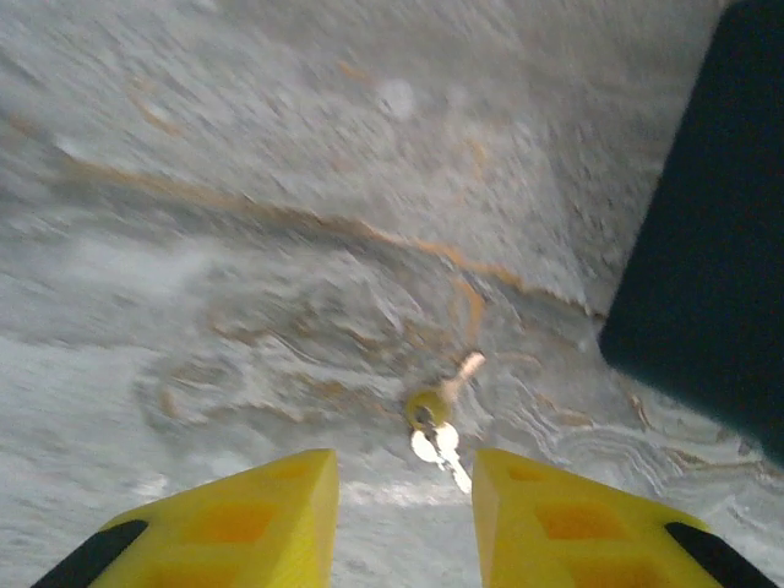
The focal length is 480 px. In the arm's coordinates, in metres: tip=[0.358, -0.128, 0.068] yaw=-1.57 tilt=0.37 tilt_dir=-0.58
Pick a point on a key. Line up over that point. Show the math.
Key: at (442, 437)
Where the gripper would land: (367, 388)
Offset right in the image: about 0.023 m
Offset up in the image: about -0.018 m
Image right, in the arm's axes = (cos(yaw), sin(yaw)) = (cos(-1.57), sin(-1.57)) = (0.001, -1.000)
Image up, in the arm's axes = (-sin(yaw), cos(yaw)) = (1.000, 0.001)
Move = offset right * image right + offset up * image up = 0.023 * (0.001, -1.000) + (-0.018) * (1.000, 0.001) = (-0.018, -0.023) m
Goal = tip + move = (0.358, -0.128) + (-0.018, -0.023) = (0.340, -0.151) m
Distance to move = sqrt((-0.018)^2 + (-0.023)^2) = 0.029 m
Lined up before the move (within 0.02 m)? 0.029 >= 0.02, so no
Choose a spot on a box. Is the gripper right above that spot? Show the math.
Box: at (704, 246)
Where the gripper would land: (367, 388)
Offset right in the image: about 0.088 m
Offset up in the image: about 0.042 m
Image right, in the arm's axes = (cos(yaw), sin(yaw)) = (cos(-1.57), sin(-1.57)) = (0.001, -1.000)
Image up, in the arm's axes = (-sin(yaw), cos(yaw)) = (1.000, 0.001)
Move = offset right * image right + offset up * image up = 0.088 * (0.001, -1.000) + 0.042 * (1.000, 0.001) = (0.042, -0.088) m
Goal = tip + move = (0.358, -0.128) + (0.042, -0.088) = (0.400, -0.216) m
Distance to move = sqrt(0.042^2 + (-0.088)^2) = 0.098 m
Lined up (within 0.02 m)? 0.098 >= 0.02, so no
